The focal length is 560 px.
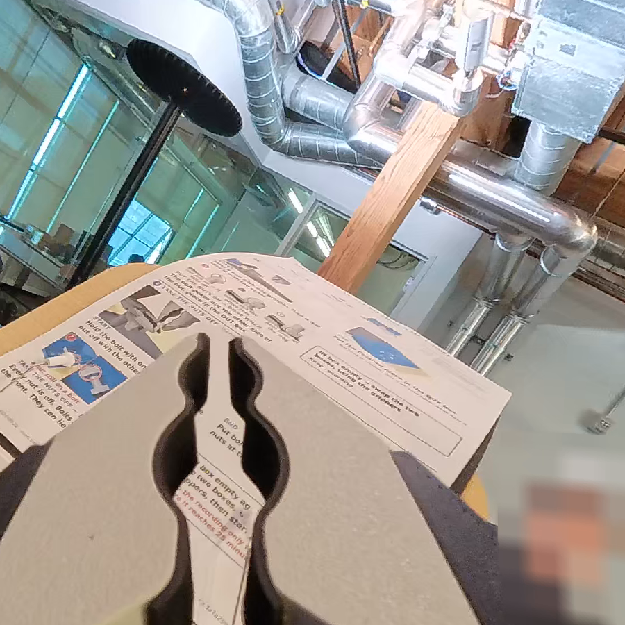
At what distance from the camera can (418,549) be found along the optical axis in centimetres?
7.7

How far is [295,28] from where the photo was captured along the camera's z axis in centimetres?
355.9

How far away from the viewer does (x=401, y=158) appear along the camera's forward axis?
9.223ft

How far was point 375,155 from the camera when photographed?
3.108 meters

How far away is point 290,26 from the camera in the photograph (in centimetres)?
350.0

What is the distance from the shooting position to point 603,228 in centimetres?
337.1

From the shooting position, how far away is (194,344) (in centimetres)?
12.2
